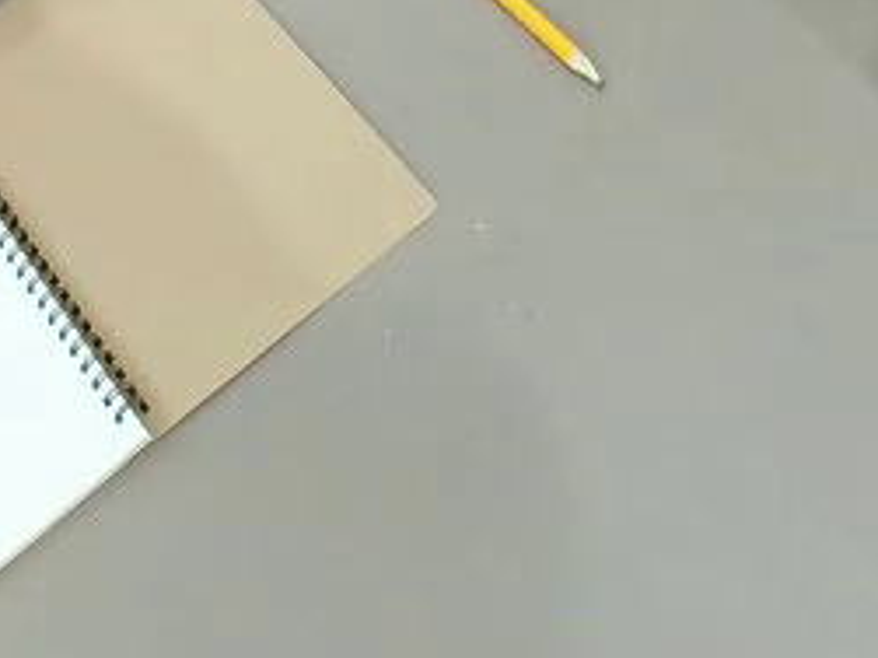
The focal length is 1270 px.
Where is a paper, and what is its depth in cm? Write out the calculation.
Location: (208, 190)
Endpoints: (42, 249), (295, 50)
Apparent size = √((295 - 42)² + (249 - 50)²) = 322 px
Physical size ≈ 12.8 cm
Distance from the camera = focal length × physical size / apparent size = 1270 × 12.8 / 322 = 50.5 cm
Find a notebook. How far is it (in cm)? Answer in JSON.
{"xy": [68, 232], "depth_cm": 49.5}
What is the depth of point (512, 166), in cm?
46.6
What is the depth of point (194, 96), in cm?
49.7
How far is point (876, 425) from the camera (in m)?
0.42
